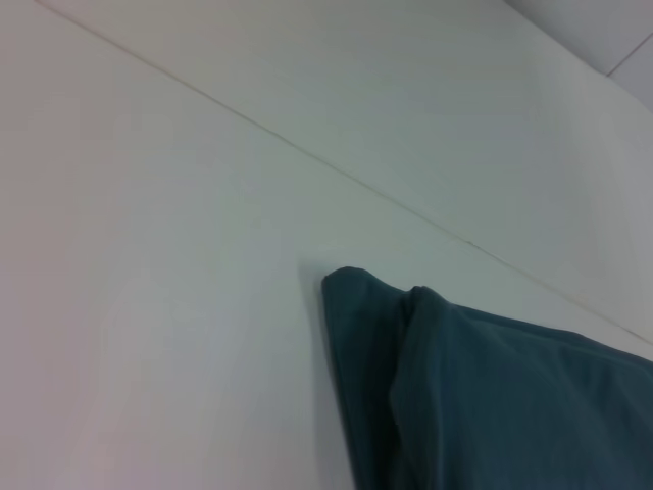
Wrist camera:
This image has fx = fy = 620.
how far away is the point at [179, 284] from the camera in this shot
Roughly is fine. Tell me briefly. 23 cm from the camera.
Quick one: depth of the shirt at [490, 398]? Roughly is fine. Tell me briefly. 25 cm.
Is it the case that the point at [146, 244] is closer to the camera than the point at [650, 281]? yes
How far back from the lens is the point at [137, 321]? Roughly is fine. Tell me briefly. I'd say 21 cm.
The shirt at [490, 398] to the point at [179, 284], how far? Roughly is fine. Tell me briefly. Approximately 13 cm.
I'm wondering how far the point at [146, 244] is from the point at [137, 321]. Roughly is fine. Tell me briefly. Around 3 cm, point to point.
